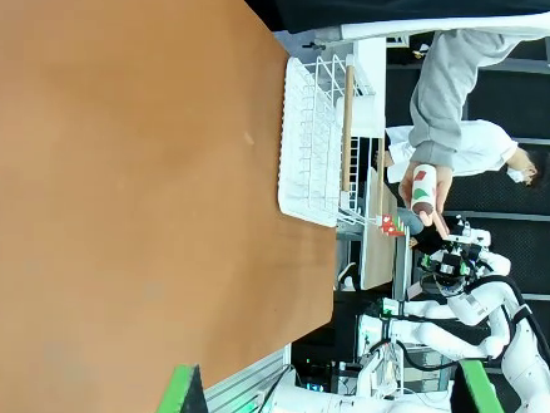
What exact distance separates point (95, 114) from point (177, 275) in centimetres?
22.5

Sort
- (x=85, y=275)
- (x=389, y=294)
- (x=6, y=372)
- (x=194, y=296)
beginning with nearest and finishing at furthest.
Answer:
(x=6, y=372) → (x=85, y=275) → (x=194, y=296) → (x=389, y=294)

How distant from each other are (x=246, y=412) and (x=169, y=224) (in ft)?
1.829

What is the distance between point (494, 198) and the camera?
2.935 metres

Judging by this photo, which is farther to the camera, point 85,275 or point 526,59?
point 526,59

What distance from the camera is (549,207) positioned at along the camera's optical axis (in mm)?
2785

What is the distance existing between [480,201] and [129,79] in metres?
2.979

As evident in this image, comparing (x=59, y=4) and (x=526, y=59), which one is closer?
(x=59, y=4)

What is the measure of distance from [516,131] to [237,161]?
9.519ft

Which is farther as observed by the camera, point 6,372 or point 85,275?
point 85,275

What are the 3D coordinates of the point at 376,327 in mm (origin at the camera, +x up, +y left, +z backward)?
(-586, -492, -2123)

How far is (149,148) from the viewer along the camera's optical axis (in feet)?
1.605

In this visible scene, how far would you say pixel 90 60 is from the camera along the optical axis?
39.4 cm

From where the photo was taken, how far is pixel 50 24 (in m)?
0.341

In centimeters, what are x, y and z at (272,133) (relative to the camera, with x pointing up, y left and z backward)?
(13.2, 0.6, -82.0)

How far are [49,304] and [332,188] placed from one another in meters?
0.943

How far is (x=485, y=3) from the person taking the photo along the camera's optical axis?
2.203ft

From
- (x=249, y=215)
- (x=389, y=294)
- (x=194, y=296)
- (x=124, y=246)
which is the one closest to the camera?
(x=124, y=246)

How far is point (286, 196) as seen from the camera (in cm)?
88.6

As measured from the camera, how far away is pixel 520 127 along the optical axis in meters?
2.918

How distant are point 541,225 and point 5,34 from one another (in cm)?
324.9

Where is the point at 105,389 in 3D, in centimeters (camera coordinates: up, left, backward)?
(-17.8, 17.4, -41.0)

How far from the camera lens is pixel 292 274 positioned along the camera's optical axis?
93.6 cm
